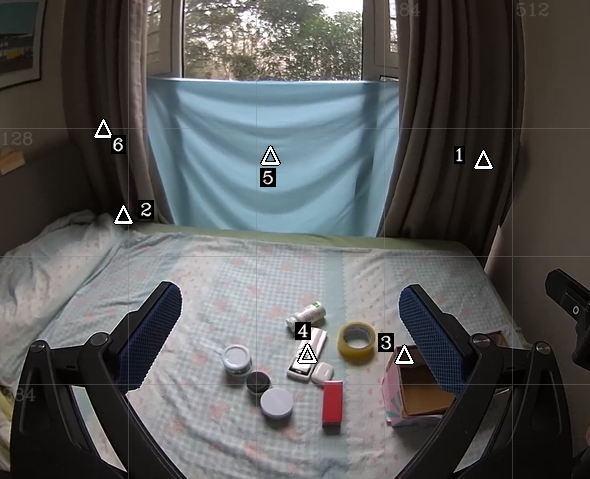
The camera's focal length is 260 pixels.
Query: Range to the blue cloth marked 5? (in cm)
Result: 114.0cm
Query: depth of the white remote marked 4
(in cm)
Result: 61.3cm
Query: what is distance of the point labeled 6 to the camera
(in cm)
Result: 90.5cm
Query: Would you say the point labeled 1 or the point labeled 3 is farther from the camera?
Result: The point labeled 1
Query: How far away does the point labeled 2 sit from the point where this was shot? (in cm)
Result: 112.3cm
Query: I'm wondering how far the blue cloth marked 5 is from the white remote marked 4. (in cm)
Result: 86.4cm
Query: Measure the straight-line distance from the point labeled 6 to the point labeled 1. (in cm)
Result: 172.6cm
